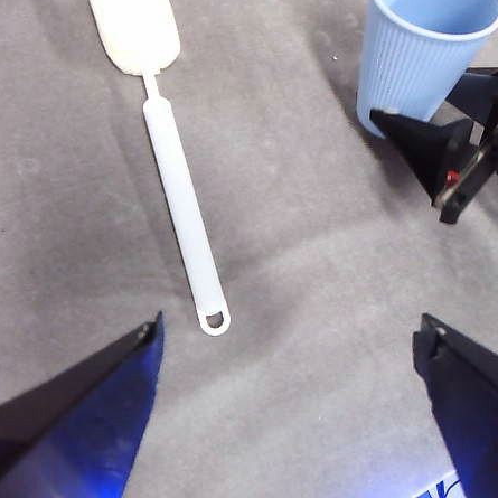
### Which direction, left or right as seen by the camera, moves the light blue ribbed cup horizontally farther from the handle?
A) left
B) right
B

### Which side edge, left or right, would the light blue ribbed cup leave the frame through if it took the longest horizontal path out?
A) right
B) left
B

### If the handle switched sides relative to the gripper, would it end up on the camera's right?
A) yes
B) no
A

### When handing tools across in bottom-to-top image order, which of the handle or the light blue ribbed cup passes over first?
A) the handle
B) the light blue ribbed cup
A

